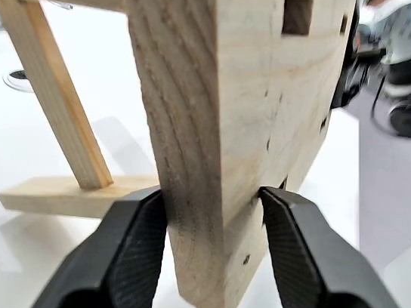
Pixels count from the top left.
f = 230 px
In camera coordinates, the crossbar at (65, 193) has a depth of 16.6 cm.
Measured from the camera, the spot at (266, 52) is 7.6 cm away.
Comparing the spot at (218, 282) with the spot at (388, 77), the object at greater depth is the spot at (388, 77).
